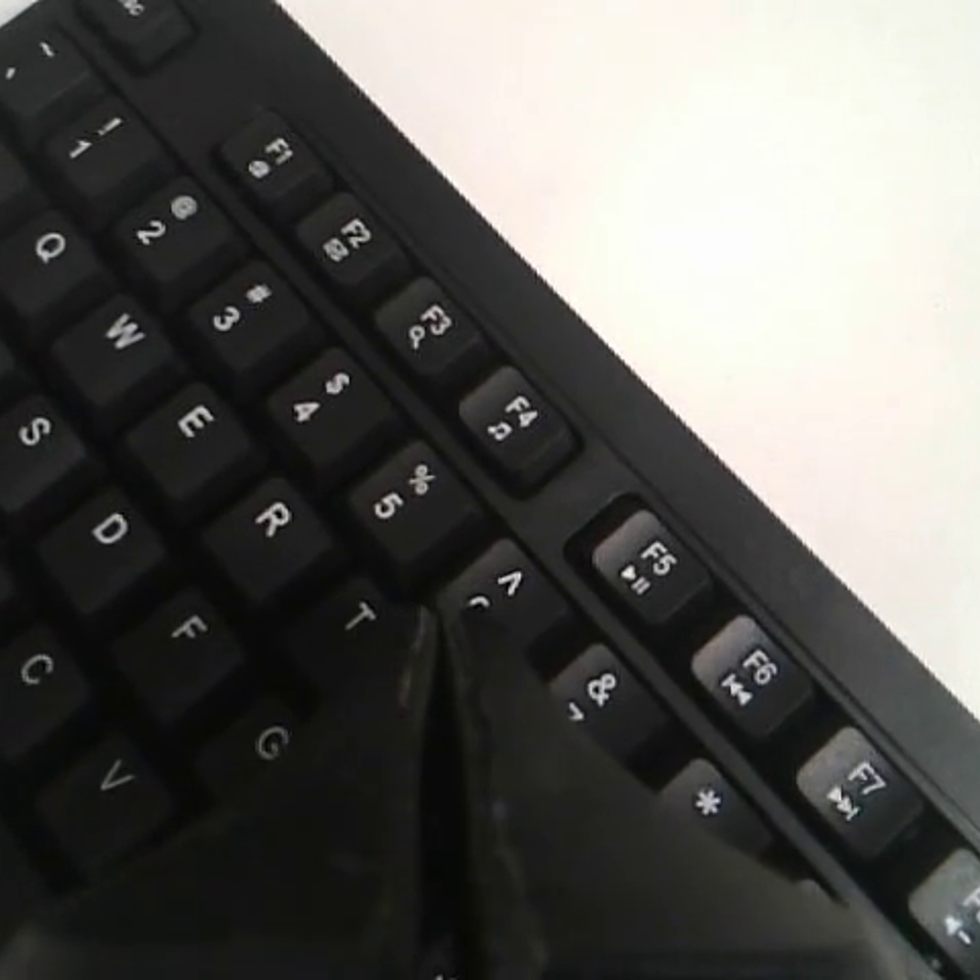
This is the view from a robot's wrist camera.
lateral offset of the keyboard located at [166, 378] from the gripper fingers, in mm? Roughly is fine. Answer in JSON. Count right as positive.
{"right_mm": -39}
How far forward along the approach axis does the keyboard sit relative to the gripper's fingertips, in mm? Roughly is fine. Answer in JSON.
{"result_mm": 43}
